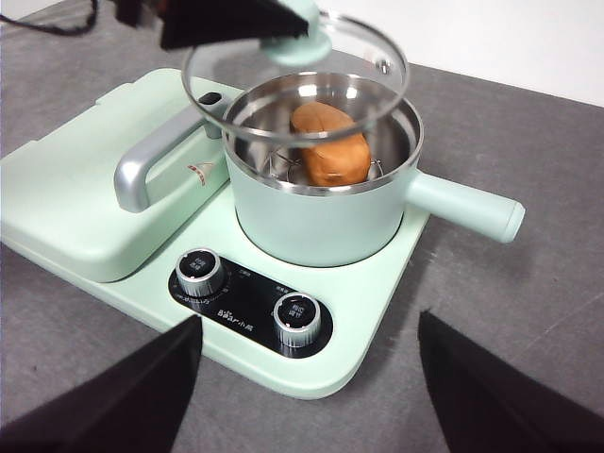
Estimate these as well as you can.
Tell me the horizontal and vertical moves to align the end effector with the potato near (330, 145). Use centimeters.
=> right: 1.6 cm; up: 1.1 cm
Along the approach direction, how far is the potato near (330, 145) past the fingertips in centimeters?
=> 21.9 cm
